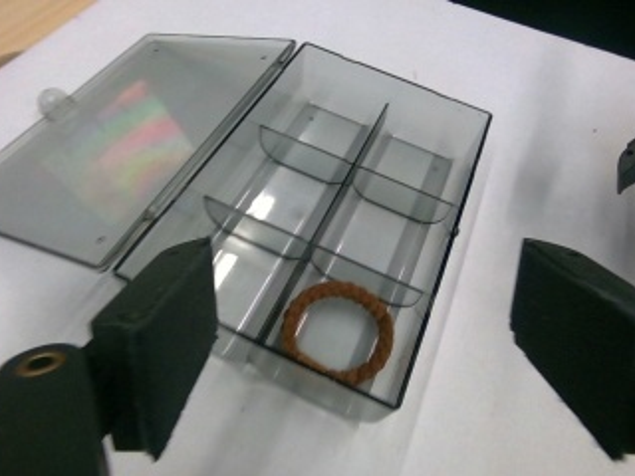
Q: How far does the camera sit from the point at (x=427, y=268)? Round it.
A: 24 cm
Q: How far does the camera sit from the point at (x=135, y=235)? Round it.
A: 19 cm
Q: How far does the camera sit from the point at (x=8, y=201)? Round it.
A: 23 cm
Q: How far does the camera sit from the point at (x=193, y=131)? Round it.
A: 27 cm
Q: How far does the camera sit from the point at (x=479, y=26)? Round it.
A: 37 cm
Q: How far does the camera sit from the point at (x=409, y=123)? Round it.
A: 28 cm
